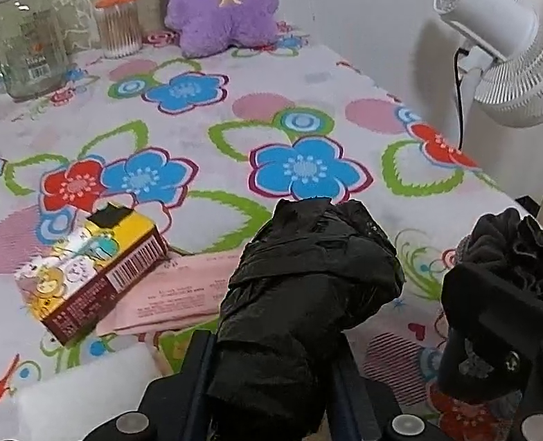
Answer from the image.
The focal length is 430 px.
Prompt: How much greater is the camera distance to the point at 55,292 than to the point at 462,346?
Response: The point at 55,292 is more remote from the camera than the point at 462,346 by 2.2 inches.

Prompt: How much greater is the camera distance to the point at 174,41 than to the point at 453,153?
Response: The point at 174,41 is more remote from the camera than the point at 453,153 by 8.1 inches.

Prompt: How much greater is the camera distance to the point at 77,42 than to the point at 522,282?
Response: The point at 77,42 is more remote from the camera than the point at 522,282 by 16.7 inches.

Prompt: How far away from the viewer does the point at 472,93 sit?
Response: The distance between the lens and the point at 472,93 is 25.0 inches.

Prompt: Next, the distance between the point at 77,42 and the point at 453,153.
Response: In the real scene, the point at 77,42 and the point at 453,153 are separated by 20.1 inches, point to point.

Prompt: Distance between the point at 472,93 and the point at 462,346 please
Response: As the crow flies, the point at 472,93 to the point at 462,346 is 25.1 inches.

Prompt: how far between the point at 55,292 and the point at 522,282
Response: The estimated distance from the point at 522,282 to the point at 55,292 is 7.2 inches.

